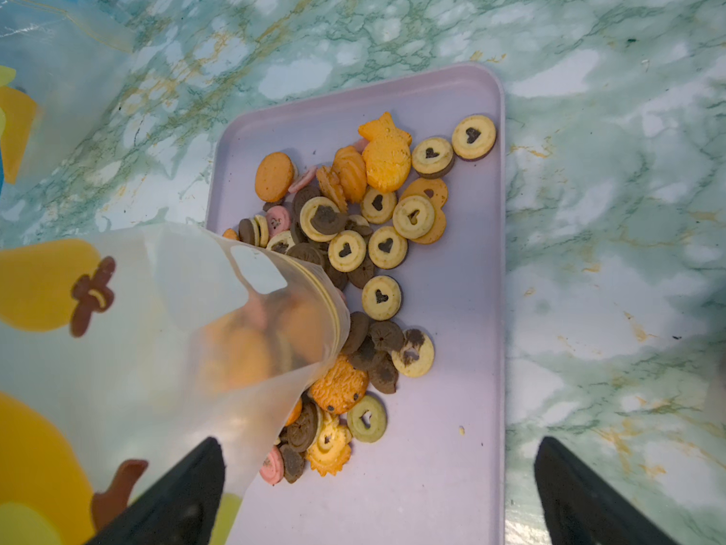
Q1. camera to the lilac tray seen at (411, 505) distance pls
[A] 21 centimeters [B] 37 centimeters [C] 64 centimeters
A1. [A]

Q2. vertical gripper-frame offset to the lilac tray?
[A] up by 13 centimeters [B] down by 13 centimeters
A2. [B]

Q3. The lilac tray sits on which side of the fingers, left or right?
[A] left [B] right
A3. [B]

